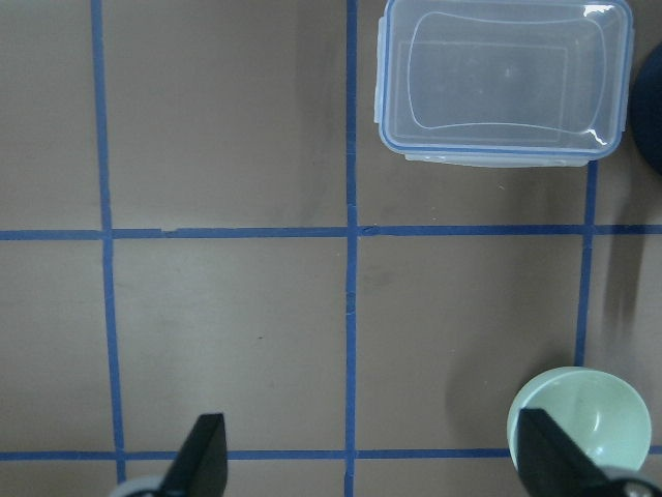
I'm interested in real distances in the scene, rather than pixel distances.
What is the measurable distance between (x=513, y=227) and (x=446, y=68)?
0.176 m

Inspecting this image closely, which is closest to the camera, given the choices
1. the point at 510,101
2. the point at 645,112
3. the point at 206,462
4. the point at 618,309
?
the point at 206,462

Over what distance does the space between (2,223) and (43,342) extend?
0.417 ft

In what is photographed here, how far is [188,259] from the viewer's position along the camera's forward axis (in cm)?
48.1

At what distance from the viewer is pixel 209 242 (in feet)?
1.572

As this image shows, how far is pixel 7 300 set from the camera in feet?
1.590

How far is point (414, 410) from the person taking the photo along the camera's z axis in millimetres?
504

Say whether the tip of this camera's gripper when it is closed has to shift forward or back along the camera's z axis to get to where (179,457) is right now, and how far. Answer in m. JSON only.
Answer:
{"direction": "back", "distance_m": 0.040}

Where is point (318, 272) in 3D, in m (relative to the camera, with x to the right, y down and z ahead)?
(-0.019, 0.028, 0.484)

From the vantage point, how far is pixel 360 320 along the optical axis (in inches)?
19.34

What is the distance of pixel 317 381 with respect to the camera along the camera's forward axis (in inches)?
19.65

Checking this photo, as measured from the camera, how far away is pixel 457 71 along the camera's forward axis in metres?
0.396

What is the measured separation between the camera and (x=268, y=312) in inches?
19.26

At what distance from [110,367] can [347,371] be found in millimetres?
246

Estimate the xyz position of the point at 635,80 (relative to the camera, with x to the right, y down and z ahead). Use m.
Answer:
(0.288, -0.159, 0.459)

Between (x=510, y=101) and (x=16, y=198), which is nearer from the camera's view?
(x=510, y=101)

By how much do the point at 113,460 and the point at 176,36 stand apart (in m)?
0.440

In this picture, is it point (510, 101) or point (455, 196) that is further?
point (455, 196)

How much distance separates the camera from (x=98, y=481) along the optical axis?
0.513 meters

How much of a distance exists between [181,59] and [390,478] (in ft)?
1.572

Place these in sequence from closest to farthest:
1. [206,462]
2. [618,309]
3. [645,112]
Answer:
[206,462]
[645,112]
[618,309]

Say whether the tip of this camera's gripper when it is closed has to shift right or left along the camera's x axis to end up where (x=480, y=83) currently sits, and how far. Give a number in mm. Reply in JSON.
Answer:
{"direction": "right", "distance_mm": 109}

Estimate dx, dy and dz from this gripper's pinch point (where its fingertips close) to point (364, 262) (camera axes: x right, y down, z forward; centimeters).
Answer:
(1.7, -4.3, 32.4)

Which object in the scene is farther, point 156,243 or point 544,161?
point 156,243

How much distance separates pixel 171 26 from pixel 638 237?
50.4 centimetres

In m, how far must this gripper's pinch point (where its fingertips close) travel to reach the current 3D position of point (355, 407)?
0.361

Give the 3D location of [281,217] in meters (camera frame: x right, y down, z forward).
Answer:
(-0.055, -0.027, 0.477)
